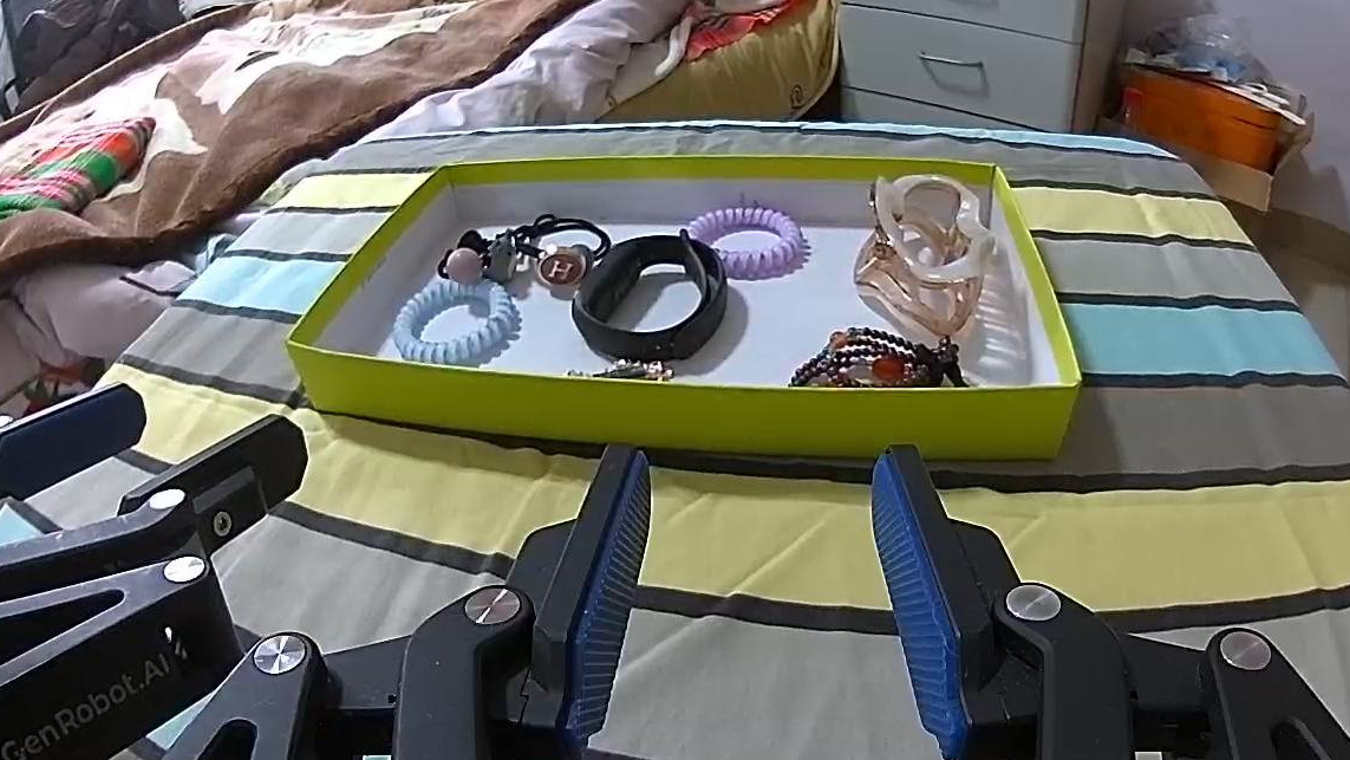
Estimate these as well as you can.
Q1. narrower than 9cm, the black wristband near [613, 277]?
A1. yes

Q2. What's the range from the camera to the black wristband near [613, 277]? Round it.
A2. approx. 28cm

